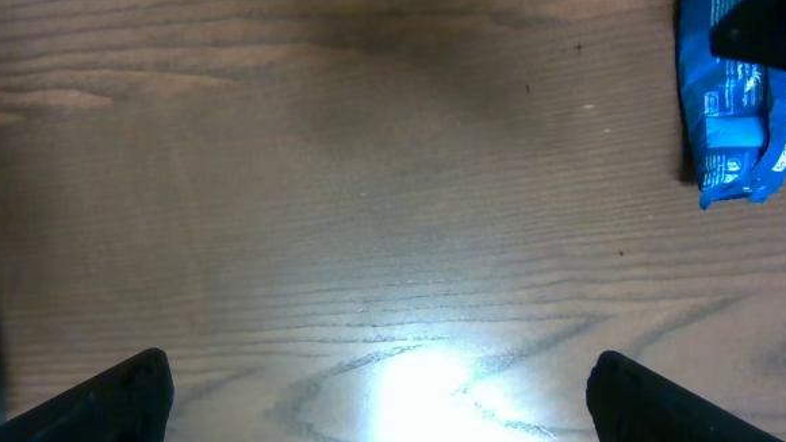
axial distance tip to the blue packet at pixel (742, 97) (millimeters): 170
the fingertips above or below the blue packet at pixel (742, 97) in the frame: below
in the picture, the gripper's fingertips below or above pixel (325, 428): above
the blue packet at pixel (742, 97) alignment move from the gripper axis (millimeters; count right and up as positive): 198, 29
